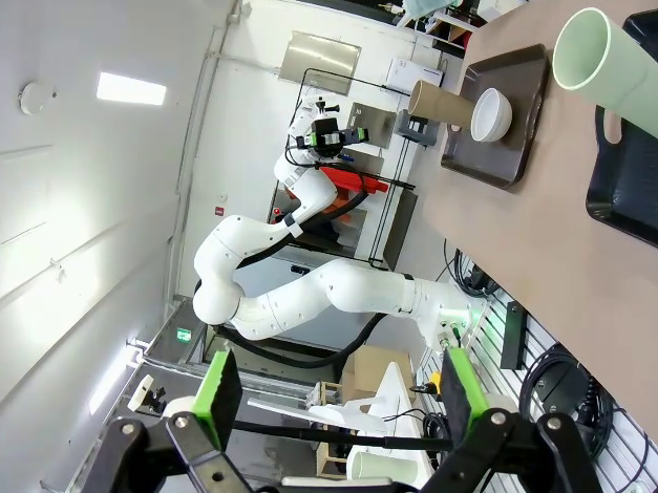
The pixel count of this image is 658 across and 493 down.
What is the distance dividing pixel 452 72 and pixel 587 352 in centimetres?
385.4

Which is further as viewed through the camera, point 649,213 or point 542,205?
point 542,205

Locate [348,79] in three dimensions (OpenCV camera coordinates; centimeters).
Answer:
(21.4, -183.6, 390.7)

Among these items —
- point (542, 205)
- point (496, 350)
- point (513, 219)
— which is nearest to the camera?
point (542, 205)

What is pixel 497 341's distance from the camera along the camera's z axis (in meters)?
0.793

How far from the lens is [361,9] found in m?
3.756

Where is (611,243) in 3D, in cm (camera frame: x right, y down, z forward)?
(33.8, -0.5, 36.9)

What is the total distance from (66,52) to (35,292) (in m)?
1.353

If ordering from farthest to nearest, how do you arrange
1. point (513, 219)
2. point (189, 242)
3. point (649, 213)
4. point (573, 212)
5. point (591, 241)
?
point (189, 242) → point (513, 219) → point (573, 212) → point (591, 241) → point (649, 213)

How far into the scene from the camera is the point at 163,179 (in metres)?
3.314

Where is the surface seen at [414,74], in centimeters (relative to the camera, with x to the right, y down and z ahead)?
(90.3, -184.0, 373.4)

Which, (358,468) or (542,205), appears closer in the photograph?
(542,205)

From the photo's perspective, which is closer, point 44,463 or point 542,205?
point 542,205

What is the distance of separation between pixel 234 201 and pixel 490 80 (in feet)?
12.267

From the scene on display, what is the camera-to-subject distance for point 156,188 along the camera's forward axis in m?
3.205

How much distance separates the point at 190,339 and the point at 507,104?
393.0 centimetres

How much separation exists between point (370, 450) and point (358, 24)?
413.1 cm

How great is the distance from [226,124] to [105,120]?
6.386ft

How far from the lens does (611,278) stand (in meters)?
0.359

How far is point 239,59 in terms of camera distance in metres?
3.819

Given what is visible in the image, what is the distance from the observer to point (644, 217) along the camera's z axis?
0.318 meters

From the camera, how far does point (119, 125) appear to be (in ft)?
7.680

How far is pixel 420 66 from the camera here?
3.713 m
